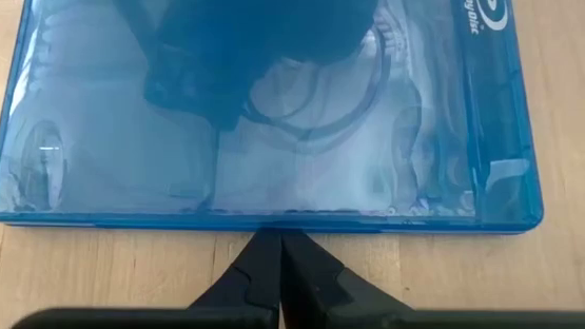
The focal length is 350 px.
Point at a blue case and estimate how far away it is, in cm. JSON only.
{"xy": [314, 114], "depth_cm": 10.6}
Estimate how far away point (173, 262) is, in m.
0.104
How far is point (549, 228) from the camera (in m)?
0.090
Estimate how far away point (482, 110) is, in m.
0.099
